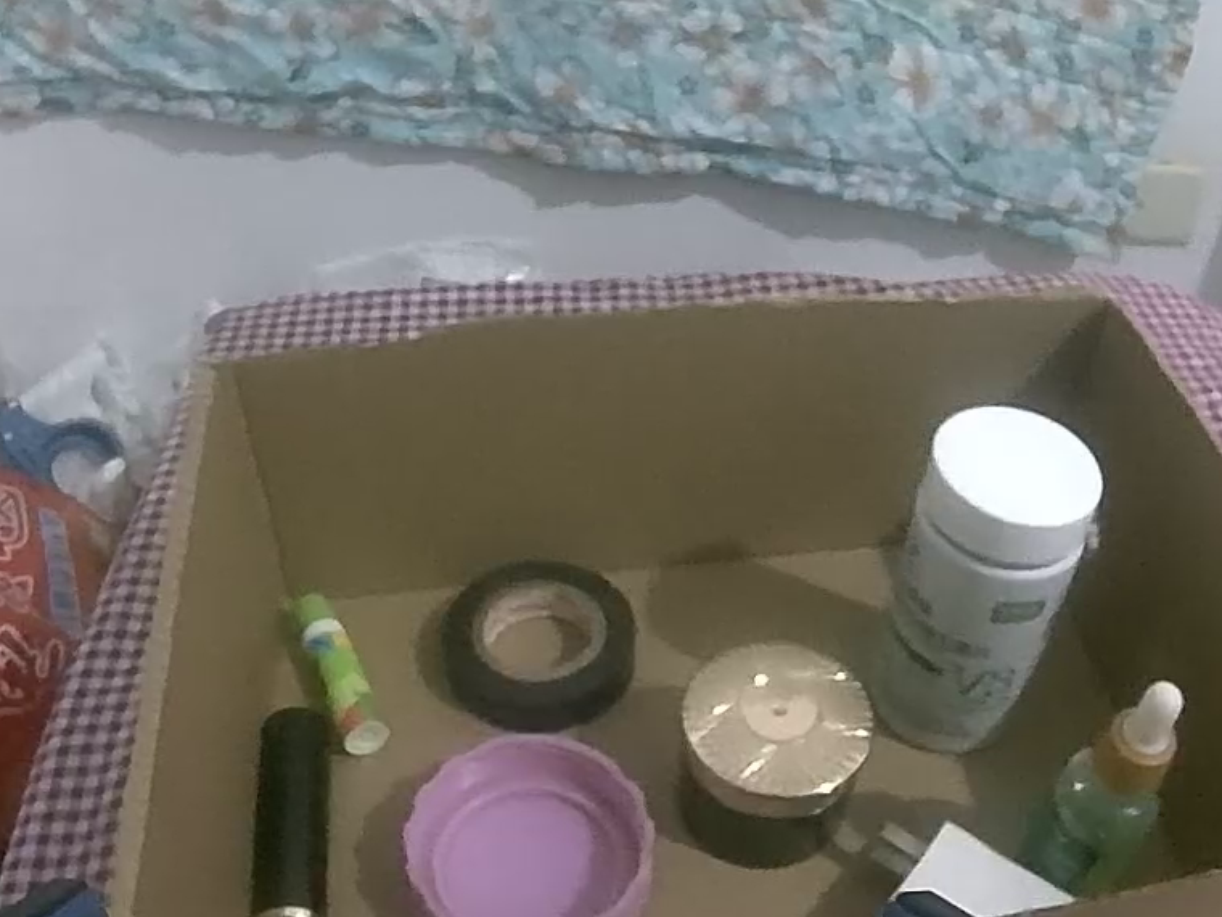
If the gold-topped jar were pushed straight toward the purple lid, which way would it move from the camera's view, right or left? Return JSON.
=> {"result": "left"}
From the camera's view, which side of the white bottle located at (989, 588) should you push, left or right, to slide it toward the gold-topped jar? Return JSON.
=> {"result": "right"}
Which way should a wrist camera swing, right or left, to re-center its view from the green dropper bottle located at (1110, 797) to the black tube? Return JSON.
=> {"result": "left"}
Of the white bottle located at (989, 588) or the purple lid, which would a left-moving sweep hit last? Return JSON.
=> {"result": "the purple lid"}
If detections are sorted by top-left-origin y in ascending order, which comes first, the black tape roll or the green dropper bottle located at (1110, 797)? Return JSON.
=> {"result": "the black tape roll"}
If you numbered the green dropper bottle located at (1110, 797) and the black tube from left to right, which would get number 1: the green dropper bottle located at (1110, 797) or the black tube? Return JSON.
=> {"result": "the black tube"}
